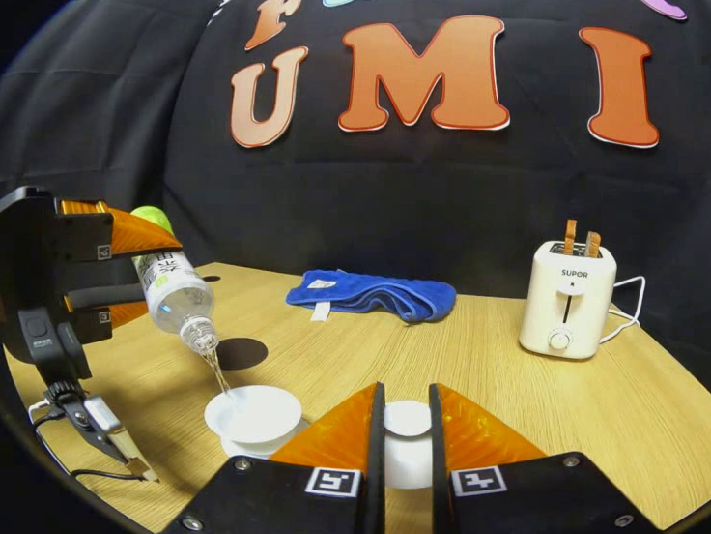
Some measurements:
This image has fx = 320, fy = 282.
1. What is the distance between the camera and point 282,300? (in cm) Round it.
66 cm
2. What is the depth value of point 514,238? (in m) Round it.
0.52 m
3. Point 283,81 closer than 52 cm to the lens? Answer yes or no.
No
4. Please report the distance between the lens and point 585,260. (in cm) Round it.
30 cm
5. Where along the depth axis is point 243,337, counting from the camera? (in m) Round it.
0.48 m
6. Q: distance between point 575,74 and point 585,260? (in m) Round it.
0.39 m
